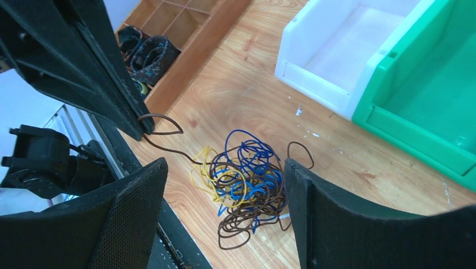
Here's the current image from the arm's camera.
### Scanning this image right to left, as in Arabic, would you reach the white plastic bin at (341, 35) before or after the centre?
before

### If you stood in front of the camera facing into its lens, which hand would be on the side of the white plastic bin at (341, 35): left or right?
left

